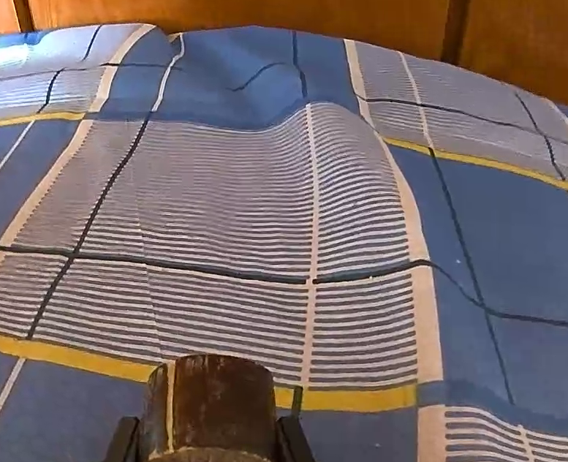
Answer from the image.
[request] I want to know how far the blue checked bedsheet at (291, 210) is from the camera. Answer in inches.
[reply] 7.4 inches
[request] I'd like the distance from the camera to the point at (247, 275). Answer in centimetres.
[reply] 16.2 centimetres
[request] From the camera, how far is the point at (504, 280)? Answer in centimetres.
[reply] 17.4 centimetres
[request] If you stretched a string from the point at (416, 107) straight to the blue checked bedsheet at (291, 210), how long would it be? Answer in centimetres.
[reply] 13.6 centimetres
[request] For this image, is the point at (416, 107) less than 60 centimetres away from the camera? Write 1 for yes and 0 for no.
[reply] 1
